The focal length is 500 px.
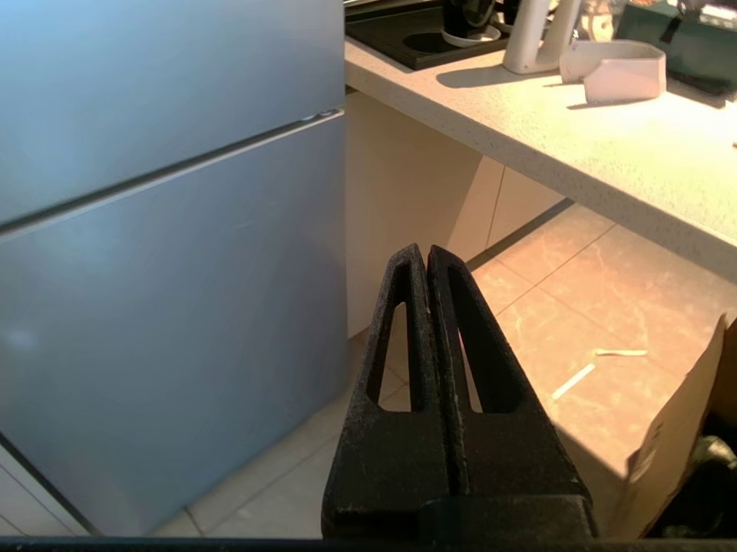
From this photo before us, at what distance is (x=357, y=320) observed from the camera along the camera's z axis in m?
1.25

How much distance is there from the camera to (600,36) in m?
0.79

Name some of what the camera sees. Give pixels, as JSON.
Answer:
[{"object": "cardboard box", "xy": [734, 429]}]

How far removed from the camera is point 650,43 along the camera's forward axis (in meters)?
0.77

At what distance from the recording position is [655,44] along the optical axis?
76.4cm

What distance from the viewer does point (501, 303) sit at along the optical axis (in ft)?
5.11
